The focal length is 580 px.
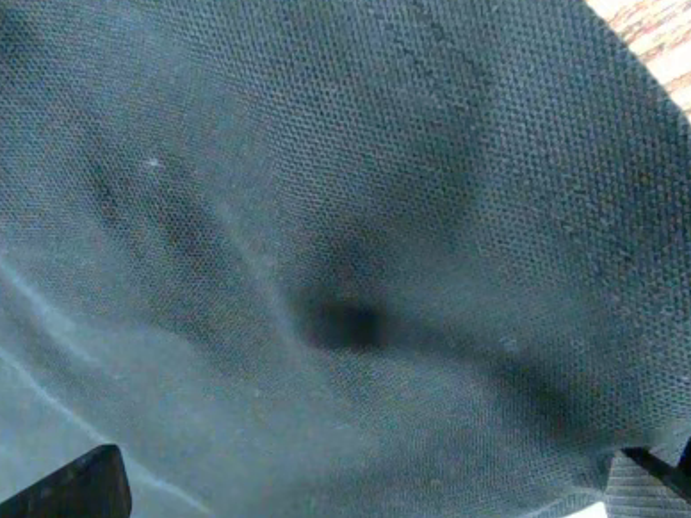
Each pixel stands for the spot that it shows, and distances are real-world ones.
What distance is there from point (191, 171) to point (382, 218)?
3.8cm

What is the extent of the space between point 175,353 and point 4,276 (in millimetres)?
46

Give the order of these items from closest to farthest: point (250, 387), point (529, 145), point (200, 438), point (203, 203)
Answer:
point (529, 145) → point (203, 203) → point (250, 387) → point (200, 438)

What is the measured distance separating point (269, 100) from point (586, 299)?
58 millimetres

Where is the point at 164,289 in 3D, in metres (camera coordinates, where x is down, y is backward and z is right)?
(0.007, -0.127, -0.039)

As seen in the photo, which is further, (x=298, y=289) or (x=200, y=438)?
(x=200, y=438)

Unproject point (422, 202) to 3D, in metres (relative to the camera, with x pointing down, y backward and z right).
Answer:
(-0.009, -0.092, 0.012)

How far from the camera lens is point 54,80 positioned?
0.351ft

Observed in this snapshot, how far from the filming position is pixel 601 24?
68mm

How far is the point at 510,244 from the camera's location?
3.46 inches

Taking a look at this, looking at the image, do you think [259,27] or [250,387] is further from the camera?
[250,387]

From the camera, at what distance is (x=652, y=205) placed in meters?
0.074

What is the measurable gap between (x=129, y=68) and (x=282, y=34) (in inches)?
1.25

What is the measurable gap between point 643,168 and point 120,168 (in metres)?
0.092

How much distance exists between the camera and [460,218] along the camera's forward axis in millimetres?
90

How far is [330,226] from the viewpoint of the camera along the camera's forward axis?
102 mm

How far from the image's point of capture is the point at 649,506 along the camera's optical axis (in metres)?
0.079

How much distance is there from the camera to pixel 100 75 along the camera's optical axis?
10.4cm

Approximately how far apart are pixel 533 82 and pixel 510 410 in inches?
2.41

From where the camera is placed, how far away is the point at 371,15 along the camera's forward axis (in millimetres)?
79

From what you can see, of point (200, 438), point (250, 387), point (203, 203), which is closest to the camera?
point (203, 203)

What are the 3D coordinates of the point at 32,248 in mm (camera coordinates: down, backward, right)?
(-2, -127, -67)

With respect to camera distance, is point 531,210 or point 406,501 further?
point 406,501
